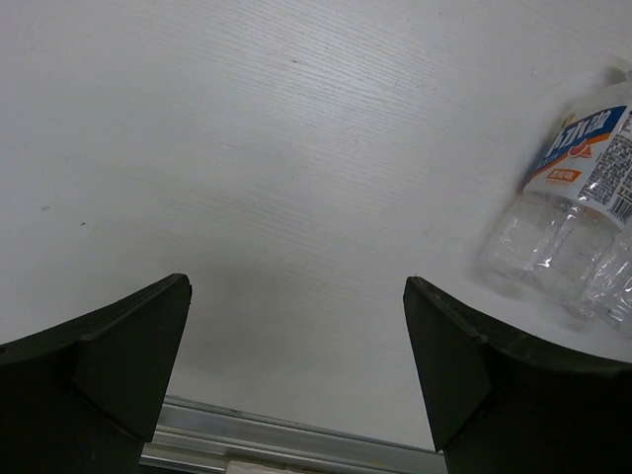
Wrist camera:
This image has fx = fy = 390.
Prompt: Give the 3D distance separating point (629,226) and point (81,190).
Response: around 44.0 cm

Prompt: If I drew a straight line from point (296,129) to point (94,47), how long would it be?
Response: around 15.3 cm

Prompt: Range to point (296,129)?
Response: around 29.5 cm

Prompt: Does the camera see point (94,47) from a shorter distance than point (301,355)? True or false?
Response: true

